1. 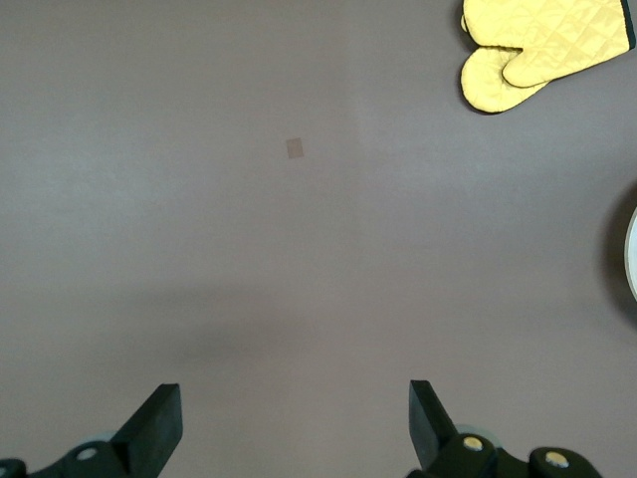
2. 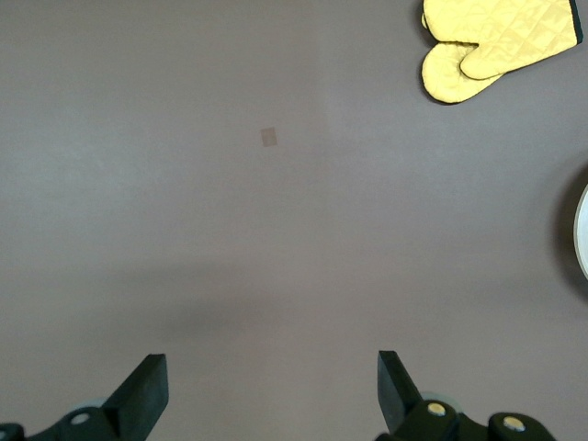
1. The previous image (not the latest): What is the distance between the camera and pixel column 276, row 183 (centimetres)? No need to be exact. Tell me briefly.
Looks like 60 cm.
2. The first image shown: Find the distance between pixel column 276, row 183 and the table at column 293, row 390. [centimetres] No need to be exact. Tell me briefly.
34 cm or so.
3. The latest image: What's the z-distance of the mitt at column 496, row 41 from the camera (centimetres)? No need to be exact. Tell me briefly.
That's 55 cm.
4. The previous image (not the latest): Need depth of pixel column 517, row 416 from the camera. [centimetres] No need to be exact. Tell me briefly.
Close to 63 cm.
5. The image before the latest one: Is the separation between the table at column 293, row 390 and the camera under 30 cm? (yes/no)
No.
